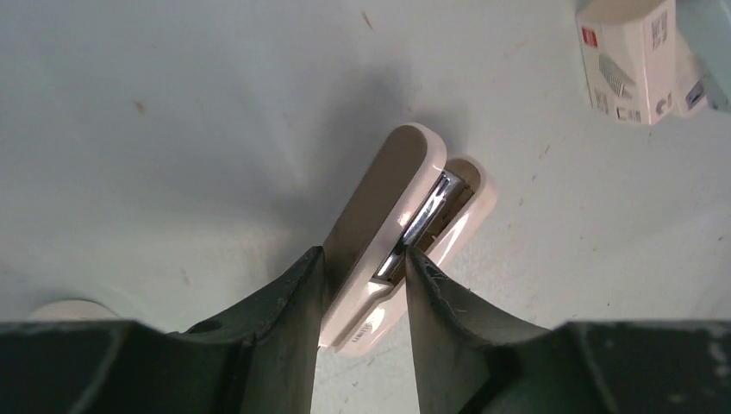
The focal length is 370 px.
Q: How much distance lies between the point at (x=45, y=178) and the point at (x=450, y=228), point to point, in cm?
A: Best guess: 13.2cm.
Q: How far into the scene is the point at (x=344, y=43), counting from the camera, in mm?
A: It's about 122mm away.
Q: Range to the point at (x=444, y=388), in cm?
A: It's roughly 7.1cm from the lens.
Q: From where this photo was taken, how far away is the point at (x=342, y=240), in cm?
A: Around 14.3cm.
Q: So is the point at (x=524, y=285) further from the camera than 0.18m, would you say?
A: yes
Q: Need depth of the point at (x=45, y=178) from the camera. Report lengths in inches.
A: Its depth is about 4.2in.
